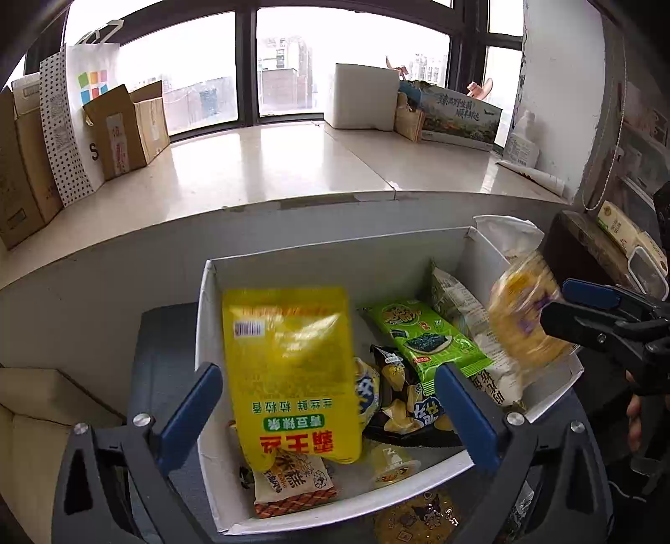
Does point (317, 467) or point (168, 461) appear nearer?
point (168, 461)

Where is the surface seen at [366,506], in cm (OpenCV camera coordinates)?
(1.8, 10.9, 9.4)

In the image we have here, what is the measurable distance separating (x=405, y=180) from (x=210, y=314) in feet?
0.971

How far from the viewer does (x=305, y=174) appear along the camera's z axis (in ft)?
1.047

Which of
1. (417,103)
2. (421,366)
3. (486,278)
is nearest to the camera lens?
(421,366)

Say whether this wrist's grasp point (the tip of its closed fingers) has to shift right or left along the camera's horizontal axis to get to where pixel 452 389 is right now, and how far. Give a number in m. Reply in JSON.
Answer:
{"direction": "right", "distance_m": 0.049}

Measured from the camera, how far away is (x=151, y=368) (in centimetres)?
25.1

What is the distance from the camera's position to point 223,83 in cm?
51.8

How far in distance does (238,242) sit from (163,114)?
58.8 cm

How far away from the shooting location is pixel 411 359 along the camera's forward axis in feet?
0.681

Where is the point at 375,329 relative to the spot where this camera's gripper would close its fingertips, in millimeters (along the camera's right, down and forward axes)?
(52, 11, 161)

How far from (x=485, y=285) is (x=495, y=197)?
0.618 feet

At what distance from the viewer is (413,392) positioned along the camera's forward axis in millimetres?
200

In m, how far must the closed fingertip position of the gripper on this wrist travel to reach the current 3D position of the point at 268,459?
0.084

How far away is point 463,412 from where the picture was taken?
0.079 metres

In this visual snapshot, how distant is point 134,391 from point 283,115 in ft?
2.563

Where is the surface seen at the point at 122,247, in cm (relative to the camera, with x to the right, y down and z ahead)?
(-25.1, -5.2, 23.3)

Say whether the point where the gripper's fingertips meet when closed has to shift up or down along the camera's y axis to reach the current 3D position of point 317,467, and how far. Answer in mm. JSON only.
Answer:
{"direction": "down", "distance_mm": 87}

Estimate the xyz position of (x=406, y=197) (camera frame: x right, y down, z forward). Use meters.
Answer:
(0.097, -0.118, 0.304)

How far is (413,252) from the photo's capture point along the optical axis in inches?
10.27

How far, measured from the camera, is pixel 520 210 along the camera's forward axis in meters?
0.369

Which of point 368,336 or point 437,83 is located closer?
point 368,336

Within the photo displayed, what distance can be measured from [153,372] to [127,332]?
0.142 meters

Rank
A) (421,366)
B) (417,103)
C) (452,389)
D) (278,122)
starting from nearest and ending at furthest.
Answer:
(452,389) < (421,366) < (417,103) < (278,122)

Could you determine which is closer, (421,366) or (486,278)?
(421,366)

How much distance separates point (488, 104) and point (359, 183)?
1.903 ft

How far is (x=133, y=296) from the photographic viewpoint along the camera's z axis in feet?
0.928
